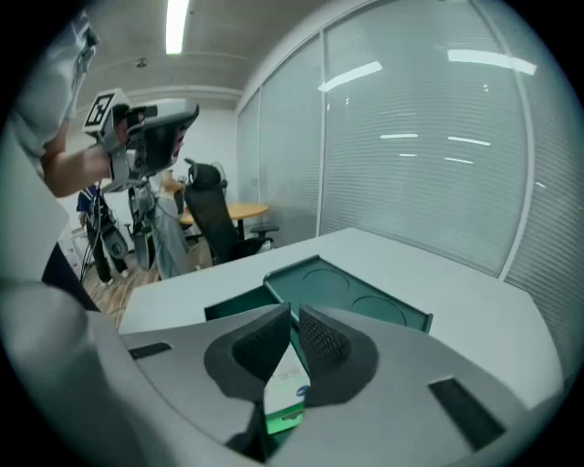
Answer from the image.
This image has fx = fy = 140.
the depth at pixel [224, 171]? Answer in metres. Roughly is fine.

About 2.54m.

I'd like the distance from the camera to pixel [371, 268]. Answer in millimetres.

It's 391mm away.

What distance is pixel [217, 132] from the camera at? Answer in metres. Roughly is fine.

Looks like 2.25m.

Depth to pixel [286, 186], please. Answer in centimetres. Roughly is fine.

136cm.

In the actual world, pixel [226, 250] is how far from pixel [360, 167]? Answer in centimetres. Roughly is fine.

That's roughly 94cm.

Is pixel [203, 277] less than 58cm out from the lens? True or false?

true

